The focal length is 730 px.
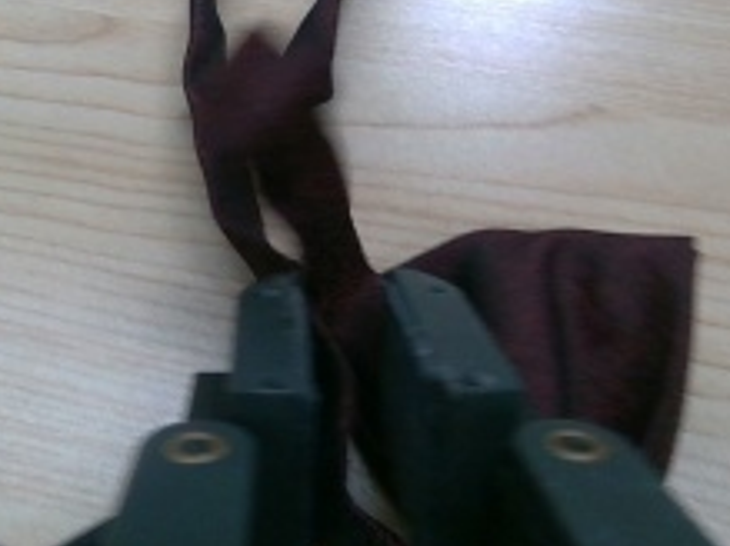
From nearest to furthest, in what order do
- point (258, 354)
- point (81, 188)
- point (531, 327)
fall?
point (258, 354) < point (531, 327) < point (81, 188)

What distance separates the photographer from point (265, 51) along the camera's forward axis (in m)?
0.13

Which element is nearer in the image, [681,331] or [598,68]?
[681,331]

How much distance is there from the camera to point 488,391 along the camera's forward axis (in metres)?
0.07

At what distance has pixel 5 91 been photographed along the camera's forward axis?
0.13 meters

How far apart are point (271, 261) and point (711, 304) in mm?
77

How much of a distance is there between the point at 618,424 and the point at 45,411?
8.2 cm

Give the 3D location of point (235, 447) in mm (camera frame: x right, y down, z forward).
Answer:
(-13, 17, 69)

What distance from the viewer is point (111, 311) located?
11.5cm

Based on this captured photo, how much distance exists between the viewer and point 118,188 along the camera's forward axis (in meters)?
0.13

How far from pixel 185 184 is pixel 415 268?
1.75 inches

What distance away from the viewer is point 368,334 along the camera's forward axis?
98 mm

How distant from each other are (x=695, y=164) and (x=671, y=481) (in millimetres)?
64

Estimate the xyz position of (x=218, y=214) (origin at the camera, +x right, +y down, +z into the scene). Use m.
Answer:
(-0.023, -0.009, 0.110)

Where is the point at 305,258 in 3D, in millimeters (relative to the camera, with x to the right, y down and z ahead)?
(-9, -2, 106)

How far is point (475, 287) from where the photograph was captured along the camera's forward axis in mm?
105

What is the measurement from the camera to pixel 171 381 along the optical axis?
0.11 metres

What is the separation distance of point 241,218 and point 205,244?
0.045 feet

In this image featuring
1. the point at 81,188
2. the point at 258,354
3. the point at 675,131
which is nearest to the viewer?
the point at 258,354

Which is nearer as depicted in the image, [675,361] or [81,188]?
[675,361]

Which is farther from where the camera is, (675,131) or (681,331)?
(675,131)

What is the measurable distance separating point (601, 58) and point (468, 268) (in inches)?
2.83

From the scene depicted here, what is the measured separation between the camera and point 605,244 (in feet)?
0.36
